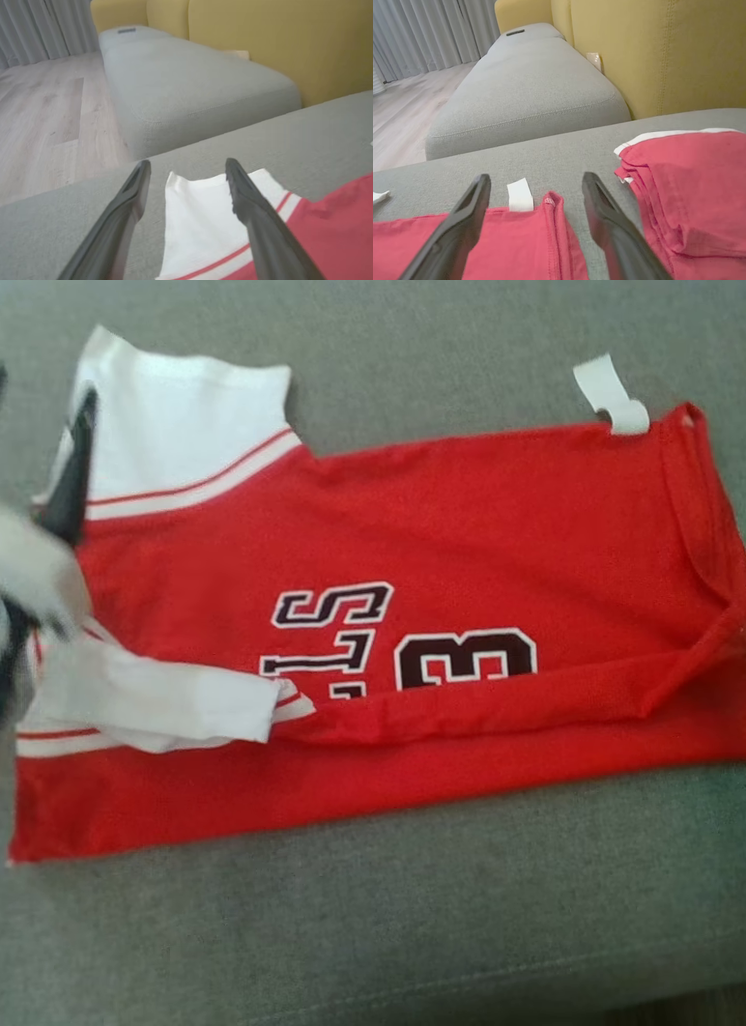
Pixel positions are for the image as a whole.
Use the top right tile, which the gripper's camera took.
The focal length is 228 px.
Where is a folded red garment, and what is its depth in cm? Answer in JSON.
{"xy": [722, 200], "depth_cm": 16.9}
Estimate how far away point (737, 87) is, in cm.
45.5
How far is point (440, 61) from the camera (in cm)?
346.1
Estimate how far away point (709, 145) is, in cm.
21.3
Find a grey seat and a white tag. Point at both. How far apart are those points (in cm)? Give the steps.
Grey seat: at (524, 92), depth ≈ 63.0 cm
White tag: at (520, 194), depth ≈ 26.2 cm
Difference across the image ≈ 23.1 cm
Depth difference = 63.0 - 26.2 = 36.8 cm
Total distance = √(difference across the image² + depth difference²) = √(23.1² + 36.8²) = 43.4 cm
